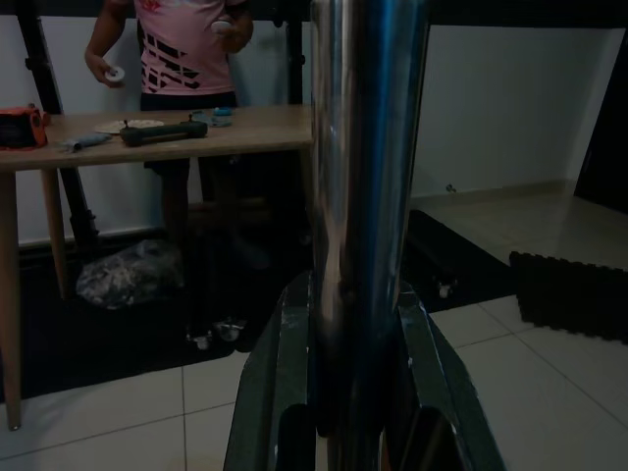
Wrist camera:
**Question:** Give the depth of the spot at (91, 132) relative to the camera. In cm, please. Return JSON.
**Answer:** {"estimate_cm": 96.9}

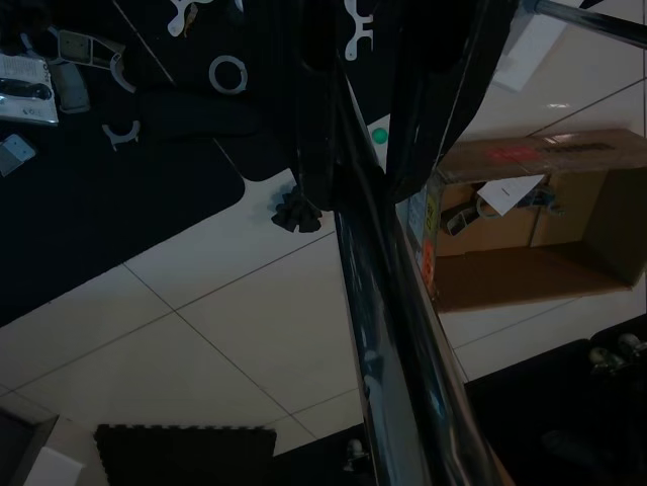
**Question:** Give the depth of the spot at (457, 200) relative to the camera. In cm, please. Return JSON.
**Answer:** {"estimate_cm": 81.7}

